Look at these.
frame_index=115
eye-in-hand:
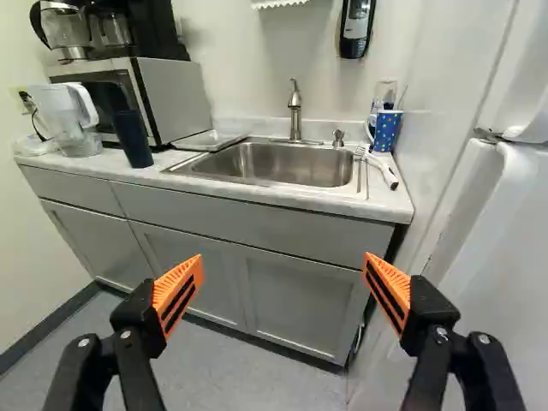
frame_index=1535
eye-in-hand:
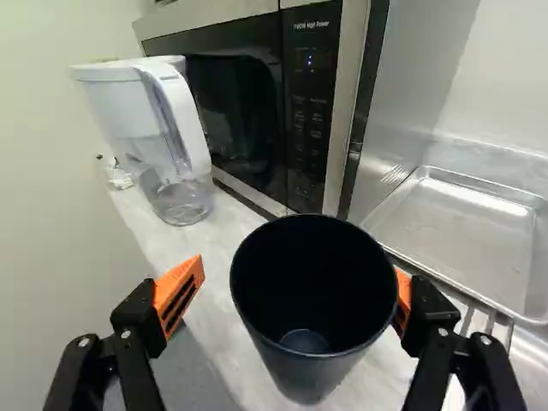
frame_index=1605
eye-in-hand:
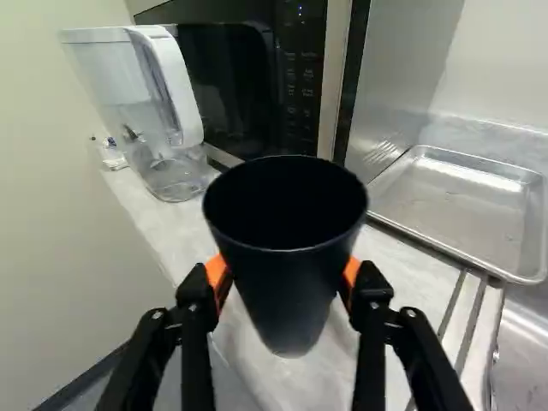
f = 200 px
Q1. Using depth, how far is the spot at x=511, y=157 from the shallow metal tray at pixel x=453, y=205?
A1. Around 20.9 cm, point to point.

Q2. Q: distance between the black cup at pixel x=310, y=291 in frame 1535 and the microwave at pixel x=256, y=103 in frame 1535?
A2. About 23.7 cm.

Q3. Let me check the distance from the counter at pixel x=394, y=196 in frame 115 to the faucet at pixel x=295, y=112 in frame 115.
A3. About 59.1 cm, straight-line.

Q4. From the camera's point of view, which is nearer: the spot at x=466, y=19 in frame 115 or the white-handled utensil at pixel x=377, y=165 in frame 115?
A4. The spot at x=466, y=19 in frame 115 is nearer.

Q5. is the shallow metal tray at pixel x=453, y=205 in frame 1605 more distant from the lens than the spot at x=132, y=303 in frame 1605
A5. no

